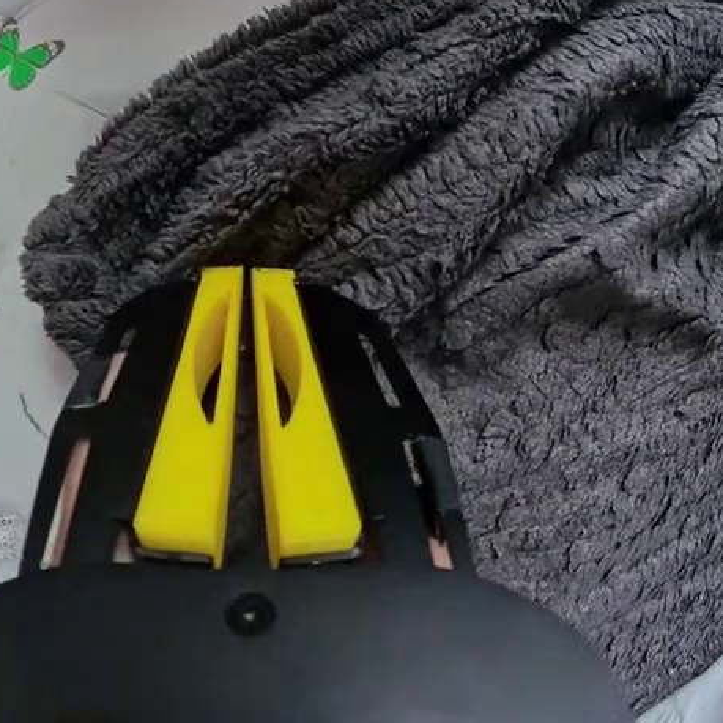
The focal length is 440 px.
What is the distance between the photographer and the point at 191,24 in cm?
16.2

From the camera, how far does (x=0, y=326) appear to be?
17.9 centimetres

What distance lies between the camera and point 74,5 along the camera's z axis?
0.149 meters

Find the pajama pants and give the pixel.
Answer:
[509, 163]

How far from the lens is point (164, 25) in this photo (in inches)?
6.29

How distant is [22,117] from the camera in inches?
6.25

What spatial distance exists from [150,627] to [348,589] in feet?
0.086

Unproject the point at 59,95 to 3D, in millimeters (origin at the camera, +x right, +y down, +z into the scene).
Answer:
(-150, -131, 159)

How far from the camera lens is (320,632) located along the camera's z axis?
0.053 meters

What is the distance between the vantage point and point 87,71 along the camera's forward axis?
0.522ft

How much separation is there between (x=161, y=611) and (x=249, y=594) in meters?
0.012

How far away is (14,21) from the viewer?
14.4cm

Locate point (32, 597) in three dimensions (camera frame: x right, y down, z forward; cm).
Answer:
(-4.1, 3.5, 4.5)

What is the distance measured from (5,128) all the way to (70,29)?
2.60 inches
